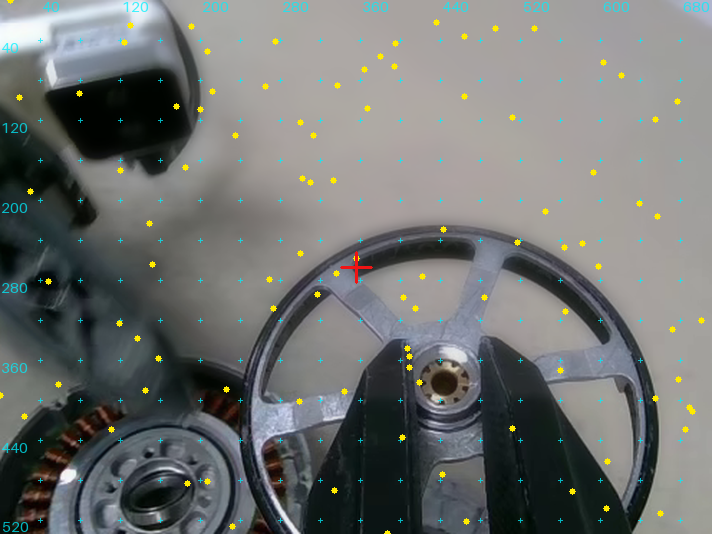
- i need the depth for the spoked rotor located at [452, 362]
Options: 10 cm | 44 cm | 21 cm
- 10 cm
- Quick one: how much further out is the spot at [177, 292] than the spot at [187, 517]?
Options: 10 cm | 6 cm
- 6 cm
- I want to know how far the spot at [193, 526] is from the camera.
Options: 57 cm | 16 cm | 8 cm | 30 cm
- 16 cm
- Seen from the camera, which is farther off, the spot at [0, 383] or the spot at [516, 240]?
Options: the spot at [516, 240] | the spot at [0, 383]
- the spot at [0, 383]
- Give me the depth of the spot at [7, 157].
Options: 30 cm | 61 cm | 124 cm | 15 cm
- 15 cm
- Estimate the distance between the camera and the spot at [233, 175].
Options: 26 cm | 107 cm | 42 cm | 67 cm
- 26 cm
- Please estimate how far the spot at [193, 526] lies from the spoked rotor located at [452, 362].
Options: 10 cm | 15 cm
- 10 cm
